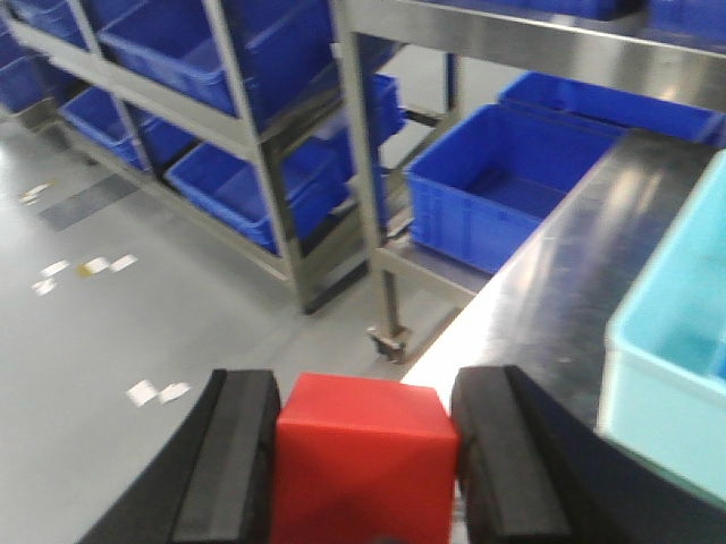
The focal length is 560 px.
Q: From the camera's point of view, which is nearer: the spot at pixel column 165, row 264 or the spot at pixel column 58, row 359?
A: spot at pixel column 58, row 359
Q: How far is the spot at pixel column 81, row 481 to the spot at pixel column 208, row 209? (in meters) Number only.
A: 0.73
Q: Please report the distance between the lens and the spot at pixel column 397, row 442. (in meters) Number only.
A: 0.10
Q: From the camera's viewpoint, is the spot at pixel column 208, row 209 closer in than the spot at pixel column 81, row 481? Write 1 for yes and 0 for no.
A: 0
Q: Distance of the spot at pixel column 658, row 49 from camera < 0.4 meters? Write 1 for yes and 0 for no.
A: 0
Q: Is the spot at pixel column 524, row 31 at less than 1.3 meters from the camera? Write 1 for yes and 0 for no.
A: 1
